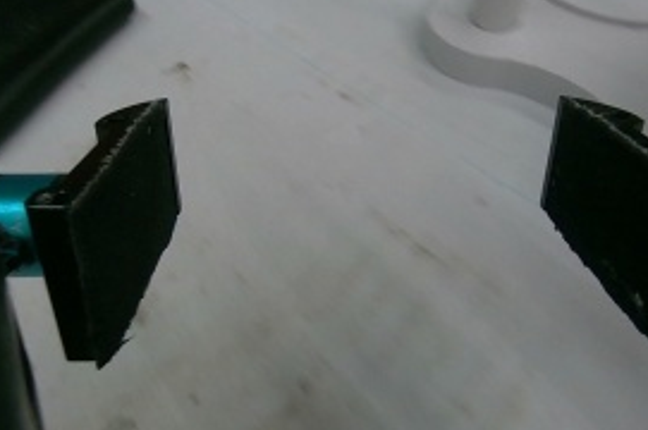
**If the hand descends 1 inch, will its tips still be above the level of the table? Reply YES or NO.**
YES

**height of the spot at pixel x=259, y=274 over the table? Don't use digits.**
Zero inches

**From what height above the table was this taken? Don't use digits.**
Six inches

